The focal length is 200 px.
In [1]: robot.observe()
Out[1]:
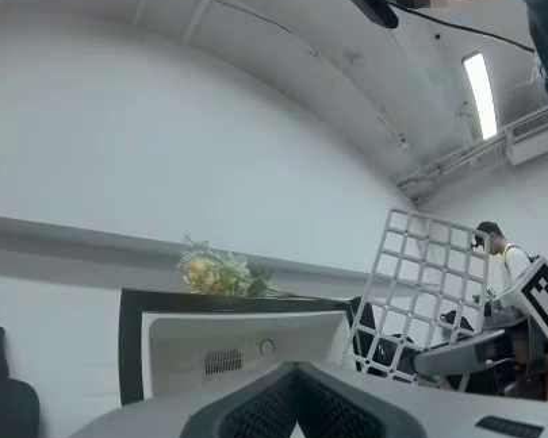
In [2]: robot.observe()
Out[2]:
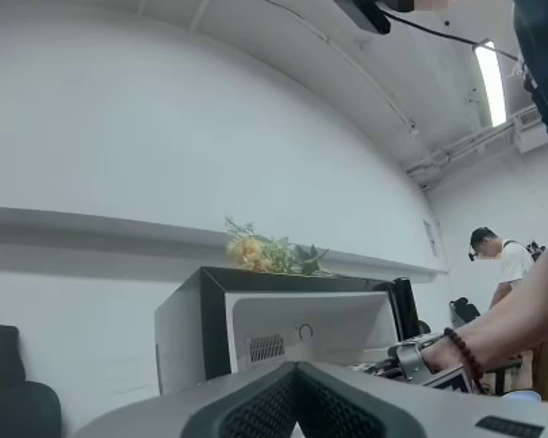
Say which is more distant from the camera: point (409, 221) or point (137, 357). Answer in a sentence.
The farther one is point (409, 221).
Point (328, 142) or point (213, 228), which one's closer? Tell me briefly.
Looks like point (213, 228).
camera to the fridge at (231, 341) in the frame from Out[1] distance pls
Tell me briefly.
Roughly 408 millimetres from the viewpoint.
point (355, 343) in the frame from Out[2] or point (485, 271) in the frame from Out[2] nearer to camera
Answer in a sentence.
The nearer one is point (355, 343) in the frame from Out[2].
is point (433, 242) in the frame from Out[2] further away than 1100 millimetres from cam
Yep.
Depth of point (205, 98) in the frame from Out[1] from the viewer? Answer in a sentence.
It's 1177 millimetres away.
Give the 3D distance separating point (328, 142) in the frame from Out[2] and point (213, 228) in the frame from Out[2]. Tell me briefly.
Somewhere around 1220 millimetres.
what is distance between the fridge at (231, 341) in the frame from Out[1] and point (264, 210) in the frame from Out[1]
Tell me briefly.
Best guess: 708 millimetres.
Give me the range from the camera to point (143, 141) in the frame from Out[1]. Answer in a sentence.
Its depth is about 822 millimetres.
